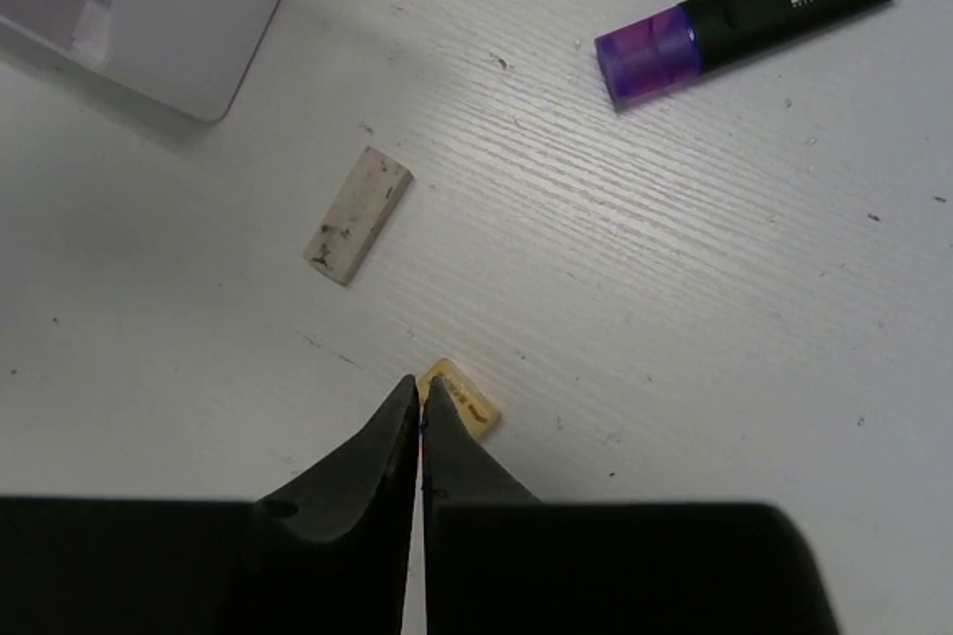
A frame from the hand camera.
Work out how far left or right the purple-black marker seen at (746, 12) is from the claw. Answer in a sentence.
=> Laterally, the purple-black marker seen at (746, 12) lies away from the gripper tips by 11.1 centimetres right.
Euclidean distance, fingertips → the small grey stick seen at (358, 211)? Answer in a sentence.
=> From the end effector fingertips to the small grey stick seen at (358, 211) it is 13.2 centimetres.
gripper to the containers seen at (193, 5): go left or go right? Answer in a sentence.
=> To bring the tool in line with the containers seen at (193, 5), nudge it left.
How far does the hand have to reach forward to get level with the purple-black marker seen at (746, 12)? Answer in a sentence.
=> Along the gripper's pointing direction, the purple-black marker seen at (746, 12) lies ahead of the fingertips by 14.8 centimetres.
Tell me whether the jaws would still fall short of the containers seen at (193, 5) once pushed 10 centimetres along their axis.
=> Yes.
